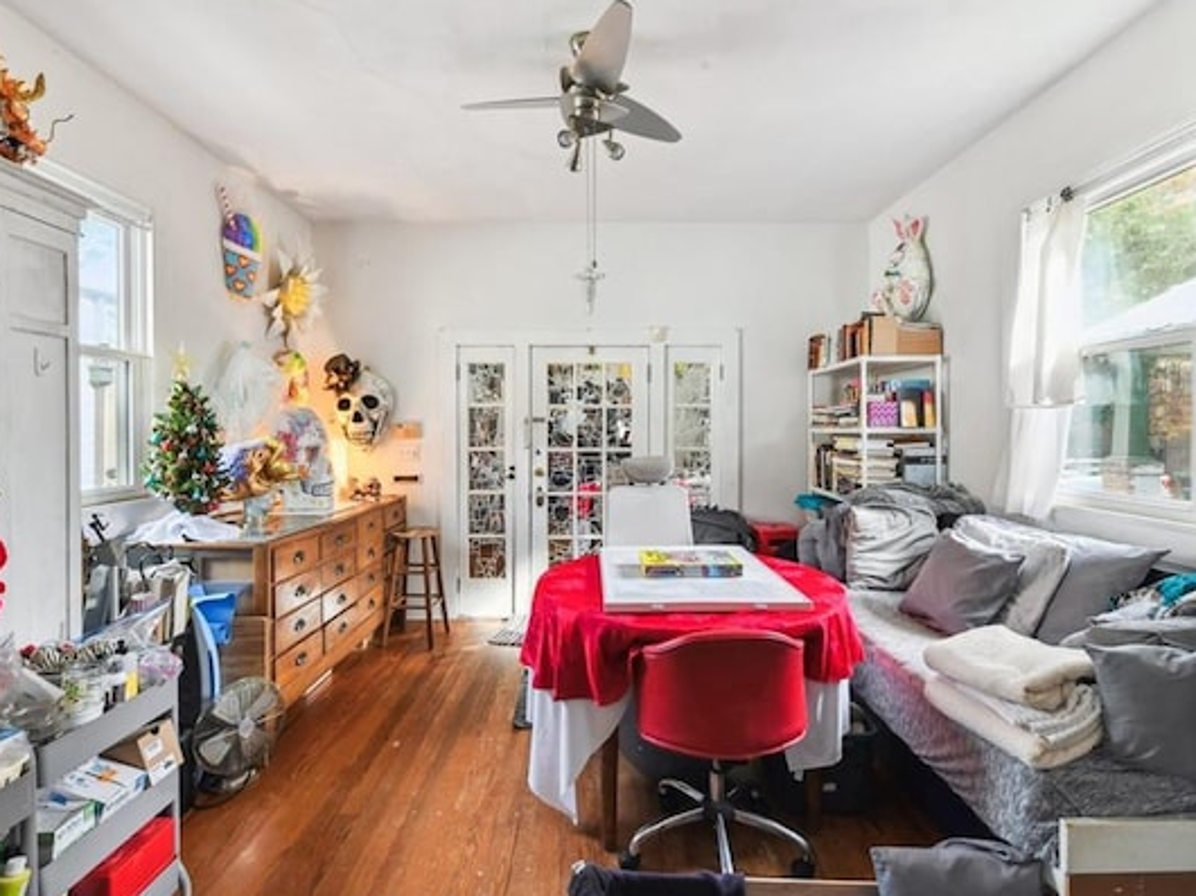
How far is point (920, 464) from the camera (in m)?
3.654
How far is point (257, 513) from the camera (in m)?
3.034
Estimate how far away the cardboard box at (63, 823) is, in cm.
140.3
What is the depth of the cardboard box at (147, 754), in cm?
167.3
